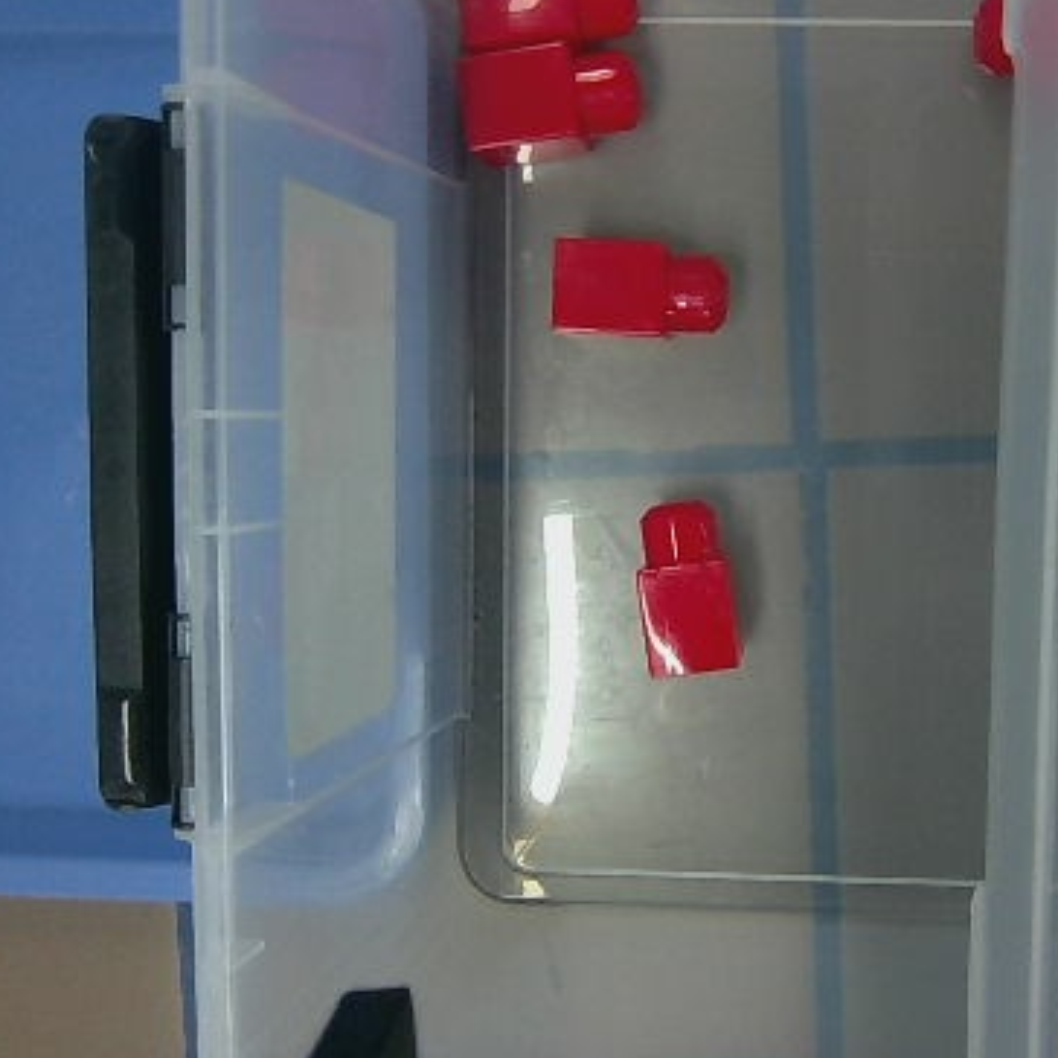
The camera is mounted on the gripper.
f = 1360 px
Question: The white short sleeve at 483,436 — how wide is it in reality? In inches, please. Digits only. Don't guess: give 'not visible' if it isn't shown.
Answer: not visible

